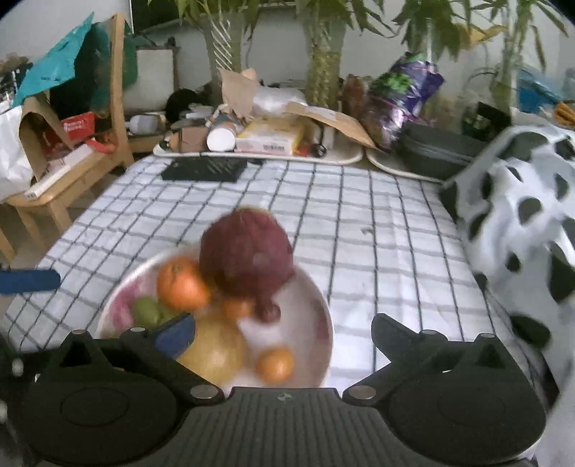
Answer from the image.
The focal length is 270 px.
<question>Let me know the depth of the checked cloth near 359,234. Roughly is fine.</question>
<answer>32 centimetres</answer>
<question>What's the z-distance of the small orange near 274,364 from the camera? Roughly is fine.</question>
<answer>18 centimetres</answer>
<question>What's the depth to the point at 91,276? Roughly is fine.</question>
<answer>27 centimetres</answer>
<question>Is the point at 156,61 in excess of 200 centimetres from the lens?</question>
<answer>No</answer>
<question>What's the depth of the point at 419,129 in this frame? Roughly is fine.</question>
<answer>41 centimetres</answer>
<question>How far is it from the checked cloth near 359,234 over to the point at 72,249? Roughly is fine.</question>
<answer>40 centimetres</answer>
